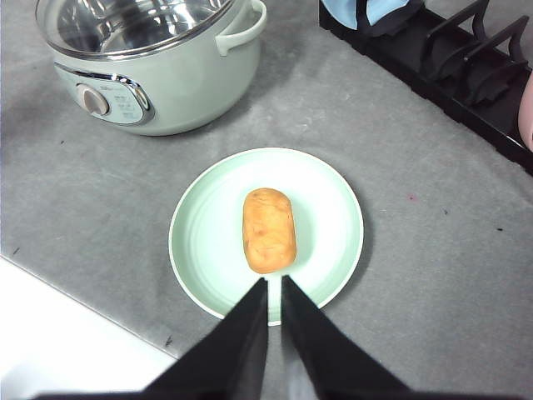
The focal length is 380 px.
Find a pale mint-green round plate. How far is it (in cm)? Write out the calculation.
Location: (211, 271)
Edges: (172, 221), (360, 249)
Size in the image = √((360 - 172)² + (249 - 221)²) = 190 px
Actual size ≈ 19.6 cm
Depth = focal length × actual size / size in the image = 380 × 19.6 / 190 = 39.2 cm
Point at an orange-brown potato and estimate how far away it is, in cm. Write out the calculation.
Location: (269, 237)
Edges: (265, 189), (272, 272)
Size in the image = √((272 - 265)² + (272 - 189)²) = 83 px
Actual size ≈ 8.2 cm
Depth = focal length × actual size / size in the image = 380 × 8.2 / 83 = 37.5 cm
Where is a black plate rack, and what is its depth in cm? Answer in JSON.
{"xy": [439, 50], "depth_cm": 49.2}
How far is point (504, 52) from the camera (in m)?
0.49
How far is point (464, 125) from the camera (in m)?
0.45
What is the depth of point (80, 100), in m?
0.42
